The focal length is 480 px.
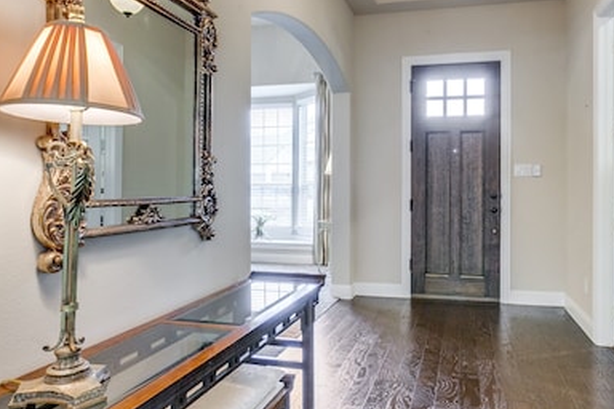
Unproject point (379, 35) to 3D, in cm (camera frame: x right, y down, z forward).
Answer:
(77, -175, 482)

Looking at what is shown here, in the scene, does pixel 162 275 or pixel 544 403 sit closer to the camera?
pixel 162 275

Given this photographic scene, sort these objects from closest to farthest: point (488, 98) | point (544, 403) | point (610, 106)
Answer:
point (544, 403)
point (610, 106)
point (488, 98)

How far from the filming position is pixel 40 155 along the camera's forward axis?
1333 millimetres

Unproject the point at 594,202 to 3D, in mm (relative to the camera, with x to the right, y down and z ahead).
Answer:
(2130, -18, 3350)

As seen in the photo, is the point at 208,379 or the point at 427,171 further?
the point at 427,171

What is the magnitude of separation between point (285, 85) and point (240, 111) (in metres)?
3.88

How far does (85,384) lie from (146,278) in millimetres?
726

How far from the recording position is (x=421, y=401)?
2.53 meters

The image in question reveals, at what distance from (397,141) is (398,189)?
491 mm

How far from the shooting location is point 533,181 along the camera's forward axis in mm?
4398

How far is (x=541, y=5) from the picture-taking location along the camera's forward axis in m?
4.31

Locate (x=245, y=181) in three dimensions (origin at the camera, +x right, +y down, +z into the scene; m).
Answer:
(-0.31, -0.13, 2.52)

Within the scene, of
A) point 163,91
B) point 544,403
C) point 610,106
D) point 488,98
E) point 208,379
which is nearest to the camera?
point 208,379

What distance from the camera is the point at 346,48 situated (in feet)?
14.9

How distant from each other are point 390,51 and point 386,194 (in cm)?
147

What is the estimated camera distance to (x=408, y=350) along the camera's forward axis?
3300 mm

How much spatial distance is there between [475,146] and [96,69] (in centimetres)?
411

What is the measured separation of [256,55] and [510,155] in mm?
3460

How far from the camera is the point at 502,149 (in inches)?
176

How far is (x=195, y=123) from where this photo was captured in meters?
2.04

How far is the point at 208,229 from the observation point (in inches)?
84.2
